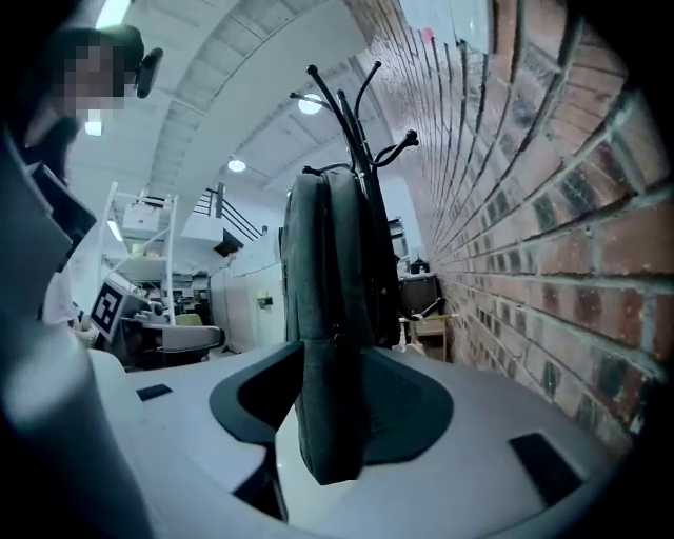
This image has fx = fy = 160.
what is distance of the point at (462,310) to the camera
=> 0.70 m.
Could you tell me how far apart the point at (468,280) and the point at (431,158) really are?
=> 0.64 m.
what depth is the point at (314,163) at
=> 4.40 m.
